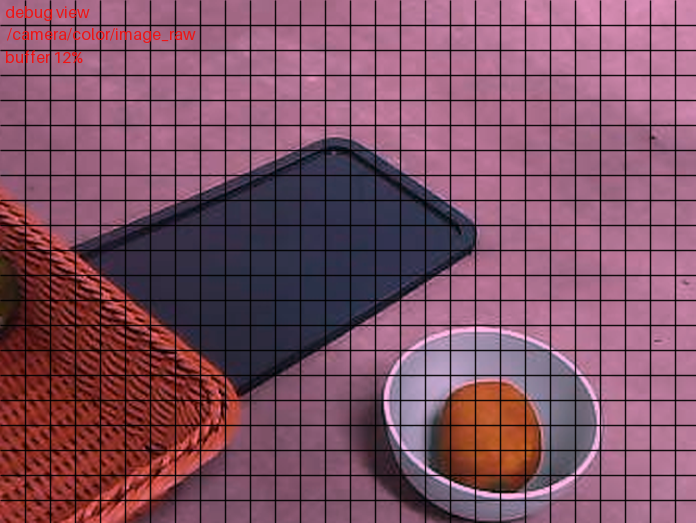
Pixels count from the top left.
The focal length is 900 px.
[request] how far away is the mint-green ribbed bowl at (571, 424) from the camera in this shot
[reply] It's roughly 49.9 cm from the lens.
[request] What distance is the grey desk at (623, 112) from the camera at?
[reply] It's about 83.4 cm away.
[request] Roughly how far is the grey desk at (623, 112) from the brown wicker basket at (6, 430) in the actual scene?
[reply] Approximately 59.3 cm.
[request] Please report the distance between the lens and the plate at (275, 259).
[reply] 63.8 cm, roughly.
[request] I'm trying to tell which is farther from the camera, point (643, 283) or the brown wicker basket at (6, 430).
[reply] Looks like point (643, 283).
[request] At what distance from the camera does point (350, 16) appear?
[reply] The depth is 92.5 cm.
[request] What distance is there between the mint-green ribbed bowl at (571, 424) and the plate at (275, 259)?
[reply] The distance is about 24.3 cm.
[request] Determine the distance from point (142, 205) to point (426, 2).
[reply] It's about 43.5 cm.
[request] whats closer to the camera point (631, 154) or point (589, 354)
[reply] It looks like point (589, 354) is nearer.
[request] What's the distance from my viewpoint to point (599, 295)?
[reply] Somewhere near 63.7 cm.
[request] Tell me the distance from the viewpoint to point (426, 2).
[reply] Roughly 96.5 cm from the viewpoint.
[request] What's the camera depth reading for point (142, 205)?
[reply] The depth is 67.5 cm.
